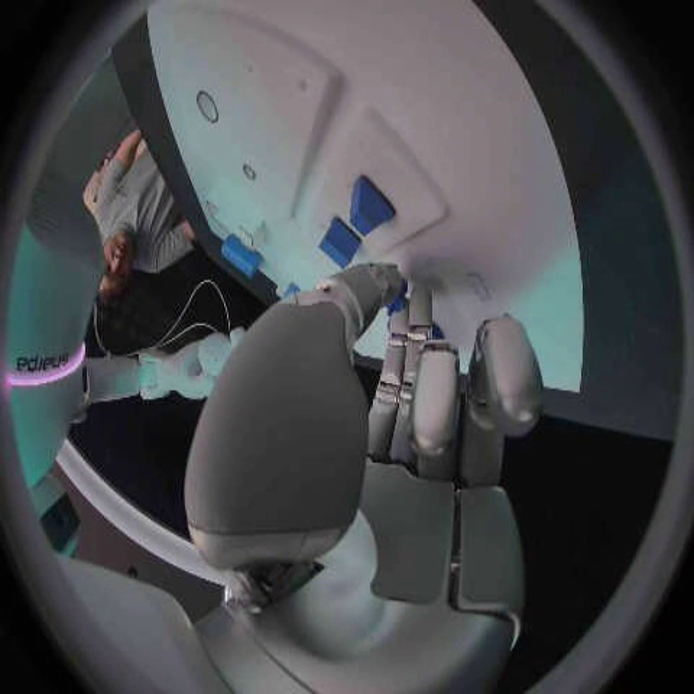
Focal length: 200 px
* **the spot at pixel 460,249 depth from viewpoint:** 9 cm
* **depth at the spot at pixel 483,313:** 12 cm
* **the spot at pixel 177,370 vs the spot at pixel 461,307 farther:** The spot at pixel 177,370
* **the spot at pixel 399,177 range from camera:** 7 cm
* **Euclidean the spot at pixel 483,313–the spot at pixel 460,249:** 5 cm
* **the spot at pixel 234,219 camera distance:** 17 cm
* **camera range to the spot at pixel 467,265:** 10 cm
